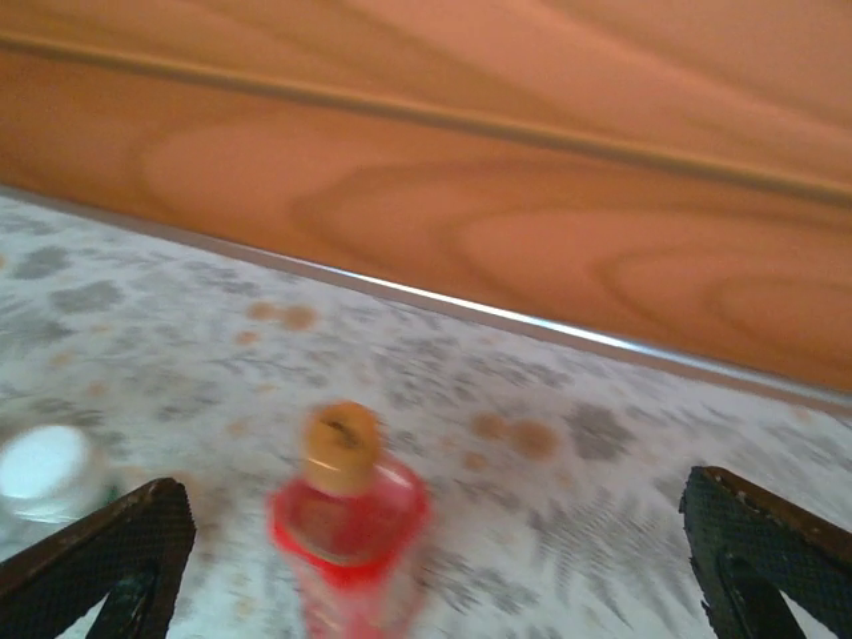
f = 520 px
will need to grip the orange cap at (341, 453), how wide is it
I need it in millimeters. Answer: About 27 millimeters.
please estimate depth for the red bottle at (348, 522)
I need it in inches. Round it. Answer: About 8 inches.
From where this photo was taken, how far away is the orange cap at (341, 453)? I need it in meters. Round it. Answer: About 0.18 meters.
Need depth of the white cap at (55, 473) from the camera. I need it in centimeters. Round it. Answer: About 23 centimeters.
